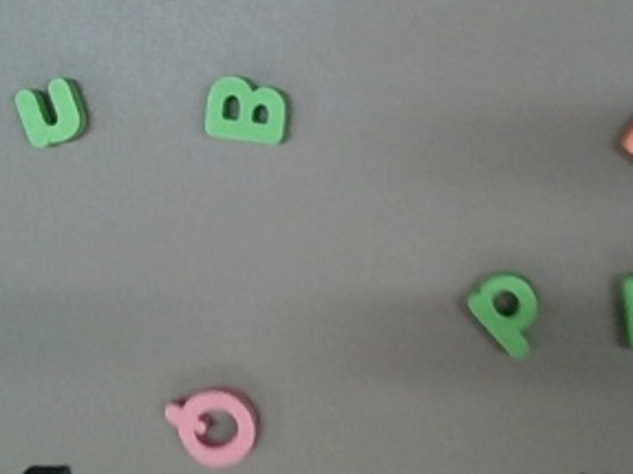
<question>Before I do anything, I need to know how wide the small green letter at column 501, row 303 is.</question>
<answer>2.7 cm</answer>
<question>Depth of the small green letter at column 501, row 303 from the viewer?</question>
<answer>35.2 cm</answer>
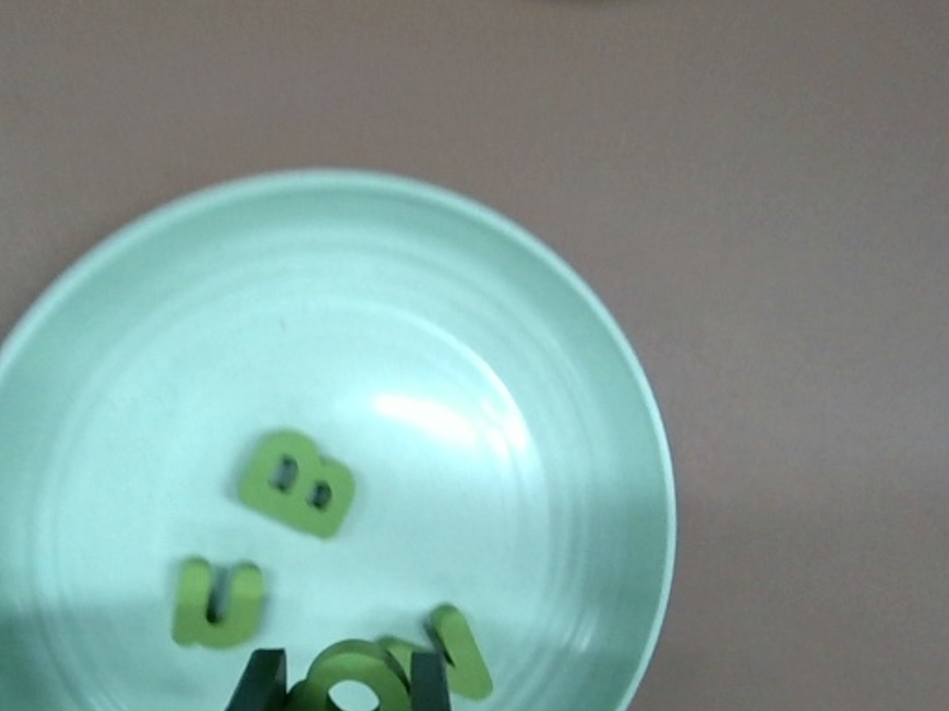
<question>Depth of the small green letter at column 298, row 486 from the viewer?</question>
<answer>19.9 cm</answer>
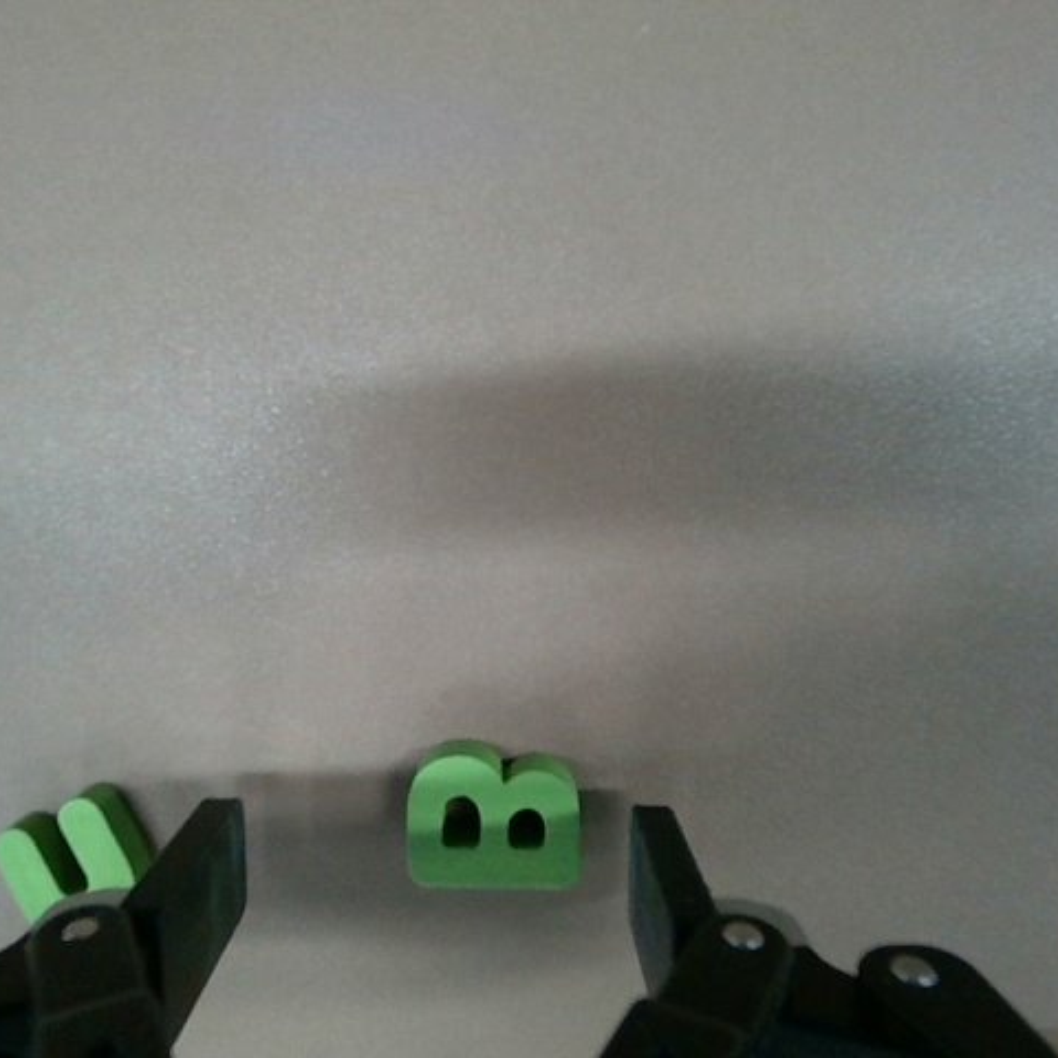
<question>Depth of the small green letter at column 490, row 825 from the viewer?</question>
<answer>15.4 cm</answer>
